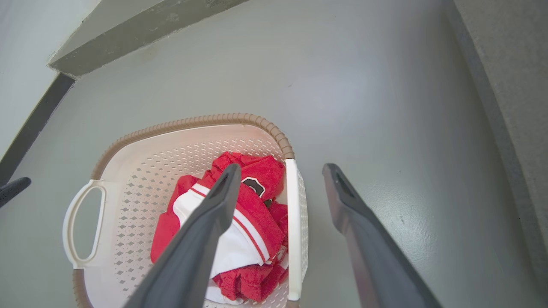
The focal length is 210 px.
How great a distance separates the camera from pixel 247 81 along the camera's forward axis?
396 mm

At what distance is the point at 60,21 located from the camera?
0.540 meters

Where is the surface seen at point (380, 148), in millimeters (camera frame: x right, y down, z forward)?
(146, -7, 284)

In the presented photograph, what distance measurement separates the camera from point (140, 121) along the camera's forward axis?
473 mm

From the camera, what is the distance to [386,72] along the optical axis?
1.011 feet

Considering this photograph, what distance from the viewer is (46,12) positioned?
0.506 meters

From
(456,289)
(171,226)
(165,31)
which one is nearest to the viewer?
(456,289)

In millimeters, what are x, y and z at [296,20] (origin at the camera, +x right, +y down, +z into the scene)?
(45, -254, 394)

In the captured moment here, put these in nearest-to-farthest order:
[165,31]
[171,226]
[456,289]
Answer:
[456,289], [171,226], [165,31]

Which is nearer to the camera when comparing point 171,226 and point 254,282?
point 254,282

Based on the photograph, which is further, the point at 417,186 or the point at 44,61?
the point at 44,61

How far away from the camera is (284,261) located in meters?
0.255

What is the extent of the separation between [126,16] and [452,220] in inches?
29.08

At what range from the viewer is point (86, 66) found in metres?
0.596

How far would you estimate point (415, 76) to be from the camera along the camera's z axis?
0.957 feet

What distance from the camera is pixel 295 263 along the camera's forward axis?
151 millimetres

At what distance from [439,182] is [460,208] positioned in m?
0.035

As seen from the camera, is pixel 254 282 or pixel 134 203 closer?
pixel 254 282

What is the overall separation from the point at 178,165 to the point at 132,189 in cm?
7.1

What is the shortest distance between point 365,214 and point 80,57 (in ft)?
2.677

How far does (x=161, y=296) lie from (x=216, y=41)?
1.653 ft

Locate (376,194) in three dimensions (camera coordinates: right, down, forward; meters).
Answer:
(0.133, 0.053, 0.270)

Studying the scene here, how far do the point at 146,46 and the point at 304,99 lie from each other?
19.05 inches
